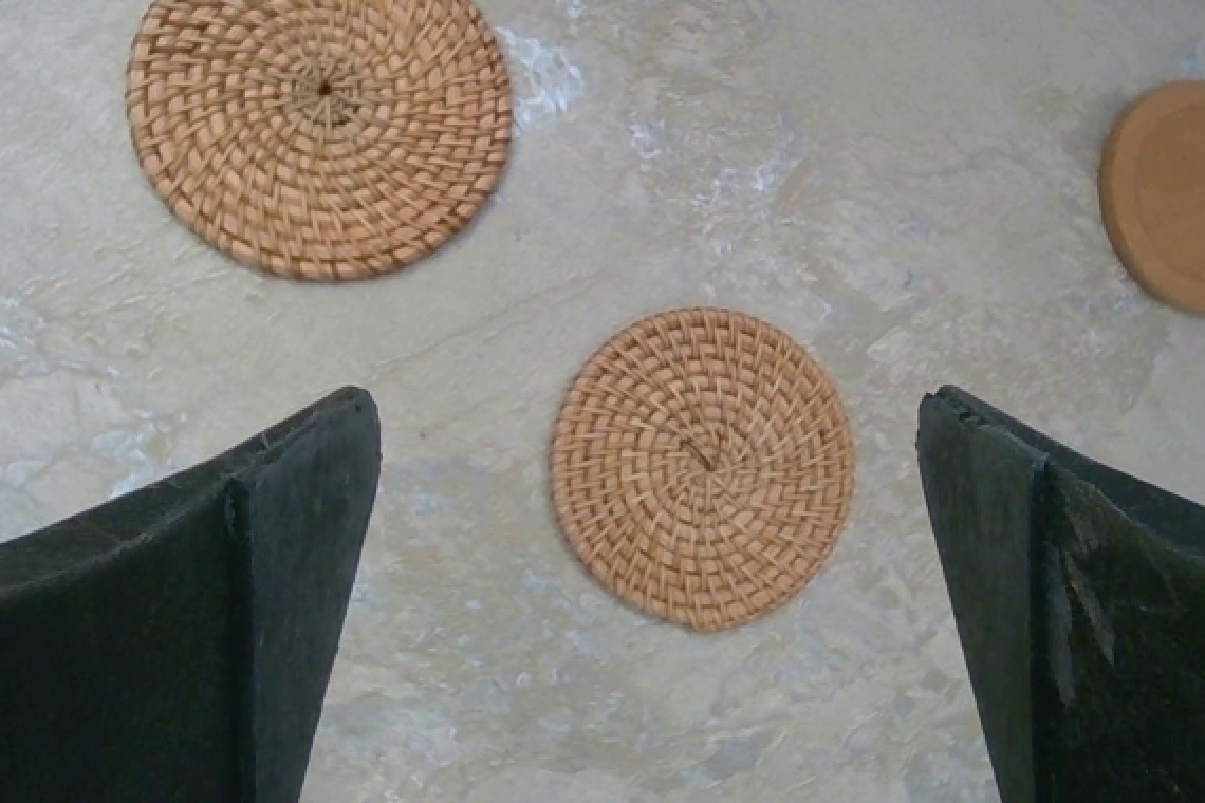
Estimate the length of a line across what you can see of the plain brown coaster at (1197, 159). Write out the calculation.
True size ~ 8.8 cm
Edge pixels: (1200, 81), (1200, 311)
Apparent size = 311 - 81 = 230 px
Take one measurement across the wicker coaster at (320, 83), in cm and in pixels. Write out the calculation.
True size ~ 10.6 cm
Edge pixels: (131, 119), (507, 85)
Apparent size = sqrt((507 - 131)**2 + (119 - 85)**2) = 378 px
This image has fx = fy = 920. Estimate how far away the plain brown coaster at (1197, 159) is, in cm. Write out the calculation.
Distance = focal length * true size / apparent size = 920 * 8.8 / 230 = 35.2 cm
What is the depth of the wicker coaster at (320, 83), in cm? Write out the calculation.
Distance = focal length * true size / apparent size = 920 * 10.6 / 378 = 25.8 cm
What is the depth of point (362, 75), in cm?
27.0
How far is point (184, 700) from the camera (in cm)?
8.9
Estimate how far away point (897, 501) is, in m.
0.307
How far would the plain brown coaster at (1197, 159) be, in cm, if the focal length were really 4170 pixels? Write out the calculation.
Distance = focal length * true size / apparent size = 4170 * 8.8 / 230 = 159.5 cm
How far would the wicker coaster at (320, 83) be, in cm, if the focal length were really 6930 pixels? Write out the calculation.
Distance = focal length * true size / apparent size = 6930 * 10.6 / 378 = 194.3 cm
